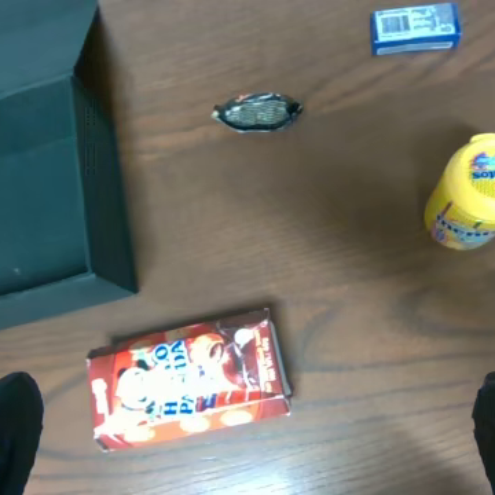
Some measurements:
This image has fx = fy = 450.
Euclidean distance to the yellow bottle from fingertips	24.7 centimetres.
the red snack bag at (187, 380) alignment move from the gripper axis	Left: 5.0 centimetres, then down: 14.9 centimetres.
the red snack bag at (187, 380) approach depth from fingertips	17.7 centimetres.
